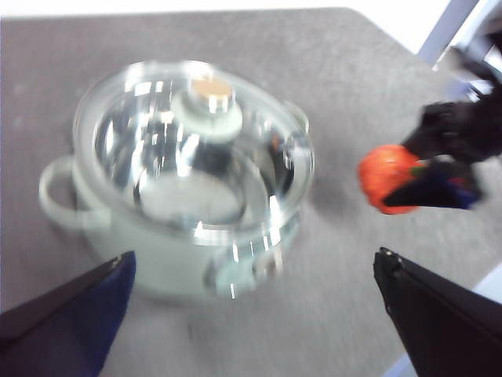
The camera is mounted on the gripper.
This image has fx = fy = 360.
(1) Do I correct left or right to get aligned with the knob near (208, 110)? Format: JSON
Solution: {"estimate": "left"}
(2) How far is the knob near (208, 110) from me, looking through this camera? I need it in inches. Format: JSON
Solution: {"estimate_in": 12.8}
